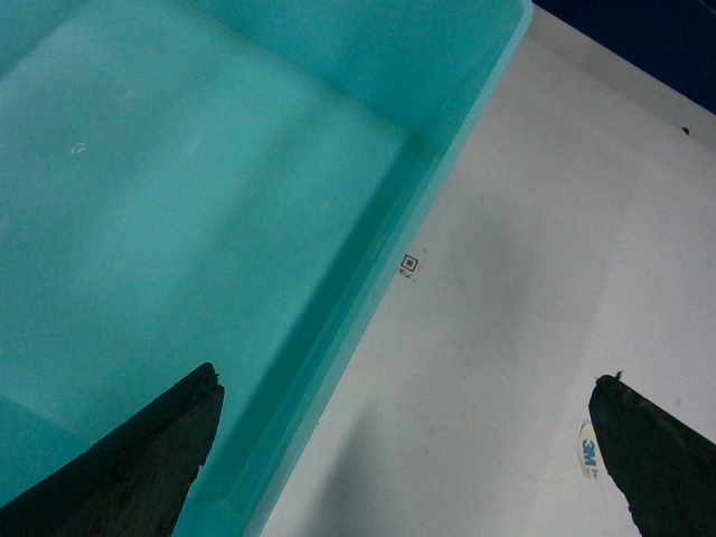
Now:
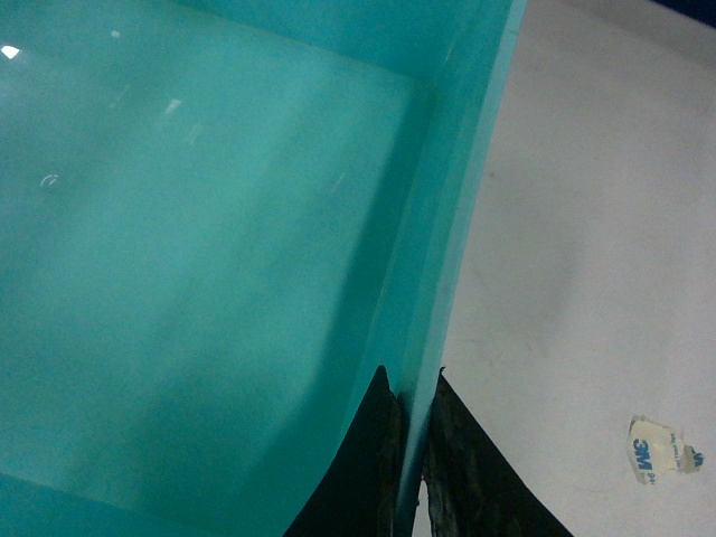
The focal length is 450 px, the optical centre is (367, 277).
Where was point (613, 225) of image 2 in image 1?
[580, 253]
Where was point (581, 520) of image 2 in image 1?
[534, 504]
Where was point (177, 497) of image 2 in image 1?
hidden
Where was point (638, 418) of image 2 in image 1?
[588, 422]
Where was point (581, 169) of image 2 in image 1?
[557, 202]
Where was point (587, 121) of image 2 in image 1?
[565, 160]
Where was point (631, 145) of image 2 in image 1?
[601, 185]
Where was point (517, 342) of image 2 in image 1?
[491, 347]
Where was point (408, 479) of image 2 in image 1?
on the gripper
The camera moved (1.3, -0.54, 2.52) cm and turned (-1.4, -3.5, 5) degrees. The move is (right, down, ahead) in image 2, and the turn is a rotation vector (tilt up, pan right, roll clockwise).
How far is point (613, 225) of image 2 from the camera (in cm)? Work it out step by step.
Same point in image 1: (580, 253)
Lens distortion: small
Corrected for the turn = (580, 253) rotated by (1.4, 3.5, -5) degrees = (612, 221)
Disparity in y = 221 - 225 = -4 px, too small to triangulate
Depth by eye ≈ 23.6 cm
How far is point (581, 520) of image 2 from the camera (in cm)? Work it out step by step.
Same point in image 1: (534, 504)
Lens distortion: small
Corrected for the turn = (534, 504) rotated by (1.4, 3.5, -5) degrees = (583, 479)
Disparity in y = 479 - 520 = -41 px
Pixels from centre = 479 - 277 = 202 px
Depth = (focal length × move down - pixels from centre × move ahead) / disparity = (450 × (-0.54) - 202 × 2.52) / (-41) = (-243 - 509.04) / (-41) = -752.04 / (-41) = 18.3 cm
